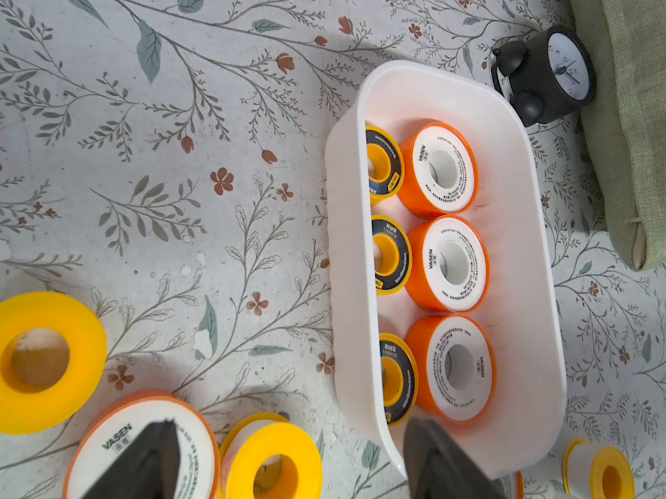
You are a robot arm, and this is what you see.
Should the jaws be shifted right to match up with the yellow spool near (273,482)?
no
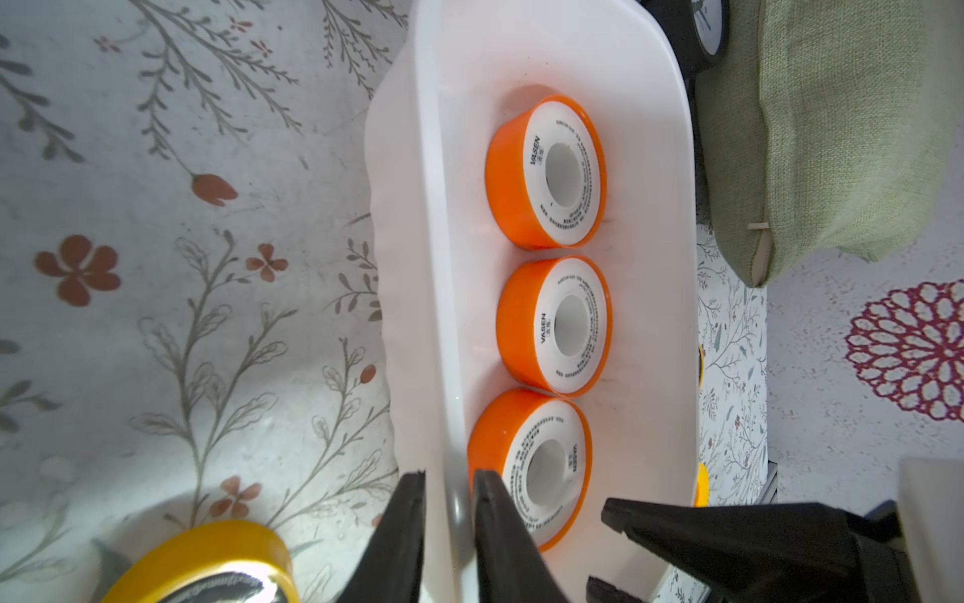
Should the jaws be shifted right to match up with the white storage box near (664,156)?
yes
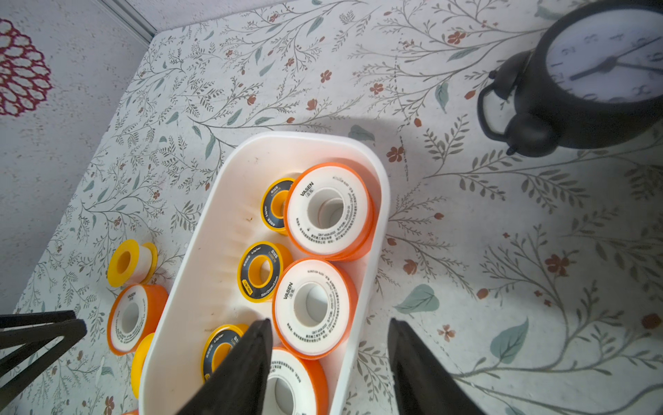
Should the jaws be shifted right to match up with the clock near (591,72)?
yes
